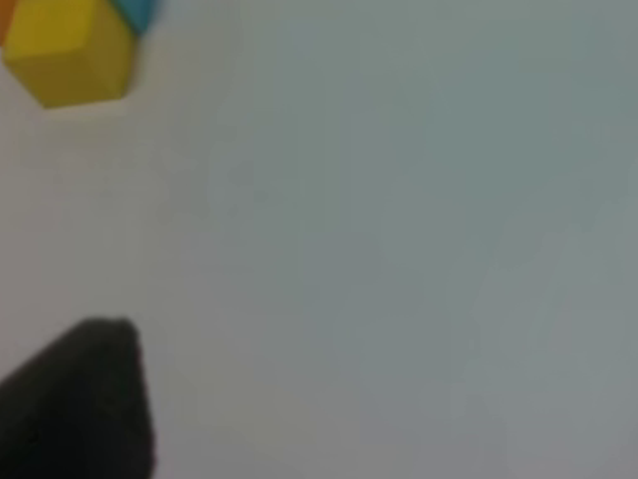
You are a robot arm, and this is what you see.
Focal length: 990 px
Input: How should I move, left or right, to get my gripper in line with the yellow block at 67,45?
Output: left
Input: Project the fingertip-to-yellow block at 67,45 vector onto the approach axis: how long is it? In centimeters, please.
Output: 31.5
